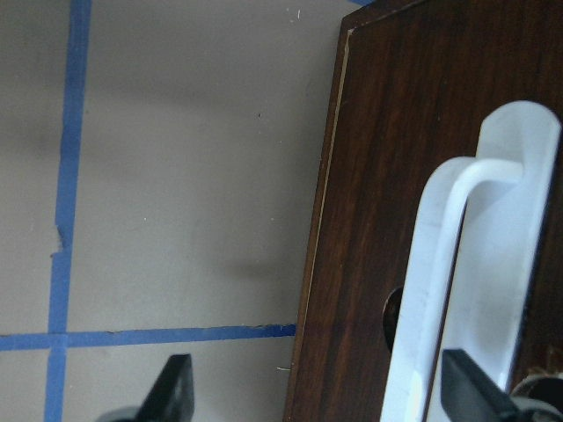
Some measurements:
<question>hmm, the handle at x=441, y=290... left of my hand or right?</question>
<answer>right</answer>
